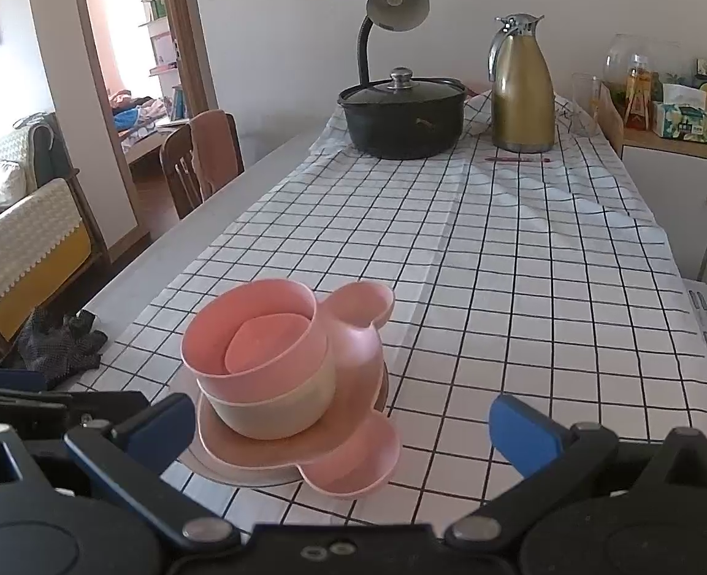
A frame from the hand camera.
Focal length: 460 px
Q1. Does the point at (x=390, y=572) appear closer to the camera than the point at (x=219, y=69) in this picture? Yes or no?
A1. yes

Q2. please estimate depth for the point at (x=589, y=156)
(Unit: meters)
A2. approx. 0.830 m

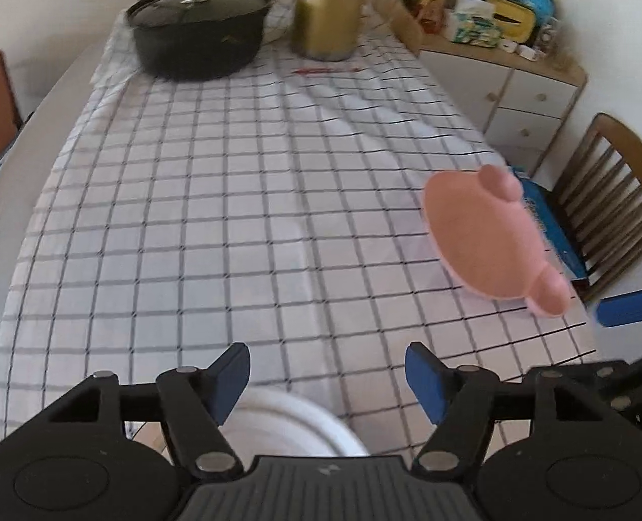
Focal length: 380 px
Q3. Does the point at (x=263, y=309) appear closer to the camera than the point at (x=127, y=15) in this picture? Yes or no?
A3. yes

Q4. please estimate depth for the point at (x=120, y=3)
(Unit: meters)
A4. approx. 0.798 m

